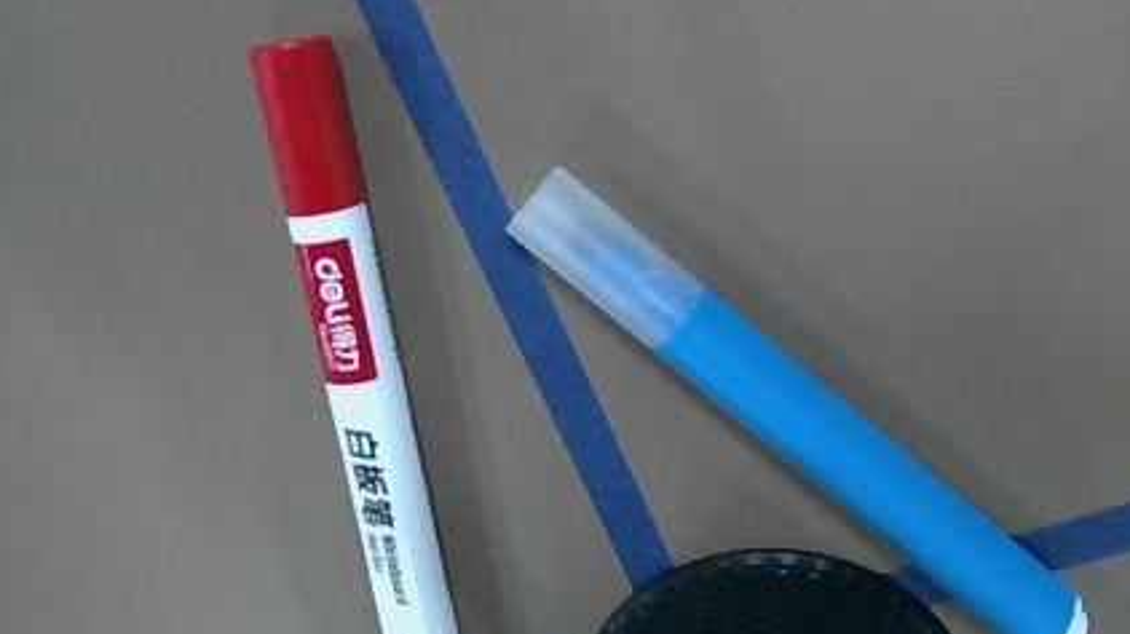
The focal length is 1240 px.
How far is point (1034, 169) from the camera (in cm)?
21.4
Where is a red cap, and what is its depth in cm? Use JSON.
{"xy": [298, 76], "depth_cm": 21.8}
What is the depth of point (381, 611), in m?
0.252
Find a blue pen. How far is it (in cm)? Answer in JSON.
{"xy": [566, 223], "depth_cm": 22.1}
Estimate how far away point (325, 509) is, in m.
0.261
